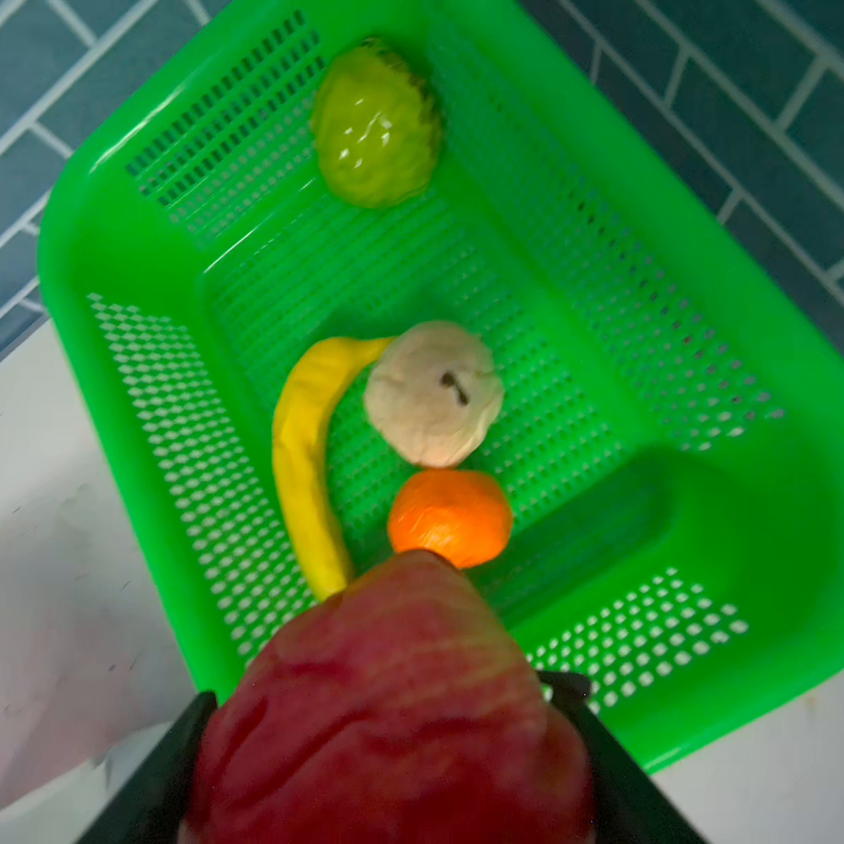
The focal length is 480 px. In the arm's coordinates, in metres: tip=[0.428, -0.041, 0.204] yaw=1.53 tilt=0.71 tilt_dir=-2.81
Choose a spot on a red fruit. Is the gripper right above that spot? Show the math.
Red fruit: pixel (387, 731)
Going straight down, the gripper lands at: (371, 710)
Error right in the picture ≈ 0.010 m
Error up in the picture ≈ 0.005 m (measured in the arm's xy plane; from this camera angle, the point appears below the landing spot)
Picture right, in the arm's axes = (cos(yaw), sin(yaw)) = (cos(1.53), sin(1.53)) = (0.041, 0.999)
Picture up, in the arm's axes = (-sin(yaw), cos(yaw)) = (-0.999, 0.041)
Move = error right × picture right + error up × picture up = 0.010 × (0.041, 0.999) + 0.005 × (-0.999, 0.041) = (-0.005, 0.010) m
Target = tip + move = (0.428, -0.041) + (-0.005, 0.010) = (0.423, -0.031) m
Distance to move = √((-0.005)² + 0.010²) = 0.011 m
Lined up (within 0.02 m)? 0.011 < 0.02, so yes
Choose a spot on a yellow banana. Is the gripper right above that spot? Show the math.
Yellow banana: pixel (321, 376)
Going straight down, the gripper lands at: (371, 710)
Error right in the picture ≈ -0.077 m
Error up in the picture ≈ 0.118 m
Picture right, in the arm's axes = (cos(yaw), sin(yaw)) = (cos(1.53), sin(1.53)) = (0.041, 0.999)
Picture up, in the arm's axes = (-sin(yaw), cos(yaw)) = (-0.999, 0.041)
Move = error right × picture right + error up × picture up = -0.077 × (0.041, 0.999) + 0.118 × (-0.999, 0.041) = (-0.121, -0.072) m
Target = tip + move = (0.428, -0.041) + (-0.121, -0.072) = (0.307, -0.113) m
Distance to move = √((-0.121)² + (-0.072)²) = 0.141 m
Lined up (within 0.02 m)? 0.141 ≥ 0.02, so no
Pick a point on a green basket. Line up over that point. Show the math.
Green basket: pixel (692, 455)
Going straight down, the gripper lands at: (371, 710)
Error right in the picture ≈ 0.113 m
Error up in the picture ≈ 0.069 m
Picture right, in the arm's axes = (cos(yaw), sin(yaw)) = (cos(1.53), sin(1.53)) = (0.041, 0.999)
Picture up, in the arm's axes = (-sin(yaw), cos(yaw)) = (-0.999, 0.041)
Move = error right × picture right + error up × picture up = 0.113 × (0.041, 0.999) + 0.069 × (-0.999, 0.041) = (-0.064, 0.116) m
Target = tip + move = (0.428, -0.041) + (-0.064, 0.116) = (0.364, 0.075) m
Distance to move = √((-0.064)² + 0.116²) = 0.132 m
Already lined up (within 0.02 m)? 0.132 ≥ 0.02, so no
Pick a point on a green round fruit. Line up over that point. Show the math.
Green round fruit: pixel (373, 118)
Going straight down, the gripper lands at: (371, 710)
Error right in the picture ≈ -0.033 m
Error up in the picture ≈ 0.236 m
Picture right, in the arm's axes = (cos(yaw), sin(yaw)) = (cos(1.53), sin(1.53)) = (0.041, 0.999)
Picture up, in the arm's axes = (-sin(yaw), cos(yaw)) = (-0.999, 0.041)
Move = error right × picture right + error up × picture up = -0.033 × (0.041, 0.999) + 0.236 × (-0.999, 0.041) = (-0.237, -0.023) m
Target = tip + move = (0.428, -0.041) + (-0.237, -0.023) = (0.191, -0.064) m
Distance to move = √((-0.237)² + (-0.023)²) = 0.238 m
Already lined up (within 0.02 m)? 0.238 ≥ 0.02, so no
